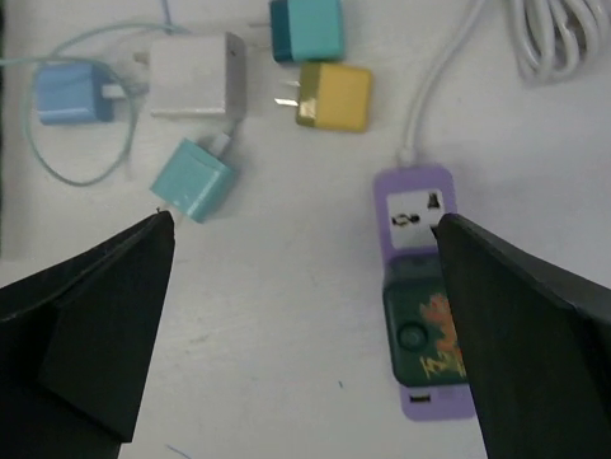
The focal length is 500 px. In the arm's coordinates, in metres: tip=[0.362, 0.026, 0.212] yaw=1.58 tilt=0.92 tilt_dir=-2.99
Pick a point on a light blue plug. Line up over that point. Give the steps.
Light blue plug: at (193, 183)
Where the gripper would land: (360, 200)
Error right in the picture ≈ -0.106 m
Error up in the picture ≈ 0.012 m
Picture right, in the arm's axes = (cos(yaw), sin(yaw)) = (cos(1.58), sin(1.58)) = (-0.009, 1.000)
Picture up, in the arm's axes = (-sin(yaw), cos(yaw)) = (-1.000, -0.009)
Move = error right · picture right + error up · picture up = -0.106 · (-0.009, 1.000) + 0.012 · (-1.000, -0.009) = (-0.011, -0.106) m
Target = tip + move = (0.362, 0.026) + (-0.011, -0.106) = (0.351, -0.080) m
Distance to move = √((-0.011)² + (-0.106)²) = 0.107 m
Lined up before the move (within 0.02 m)? 0.107 ≥ 0.02, so no
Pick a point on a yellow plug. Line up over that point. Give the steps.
Yellow plug: at (332, 101)
Where the gripper would land: (360, 200)
Error right in the picture ≈ -0.014 m
Error up in the picture ≈ 0.063 m
Picture right, in the arm's axes = (cos(yaw), sin(yaw)) = (cos(1.58), sin(1.58)) = (-0.009, 1.000)
Picture up, in the arm's axes = (-sin(yaw), cos(yaw)) = (-1.000, -0.009)
Move = error right · picture right + error up · picture up = -0.014 · (-0.009, 1.000) + 0.063 · (-1.000, -0.009) = (-0.063, -0.015) m
Target = tip + move = (0.362, 0.026) + (-0.063, -0.015) = (0.299, 0.011) m
Distance to move = √((-0.063)² + (-0.015)²) = 0.065 m
Lined up before the move (within 0.02 m)? 0.065 ≥ 0.02, so no
